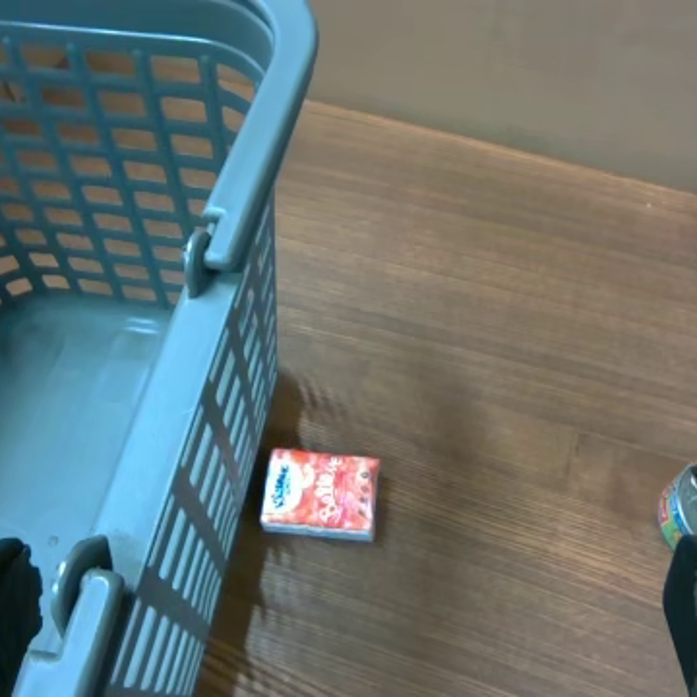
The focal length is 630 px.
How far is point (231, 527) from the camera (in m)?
0.368
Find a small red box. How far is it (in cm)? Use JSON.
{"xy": [320, 484], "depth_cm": 41.0}
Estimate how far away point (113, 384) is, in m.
0.455
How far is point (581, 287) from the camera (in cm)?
53.1
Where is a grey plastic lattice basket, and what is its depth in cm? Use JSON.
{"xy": [6, 370], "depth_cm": 45.6}
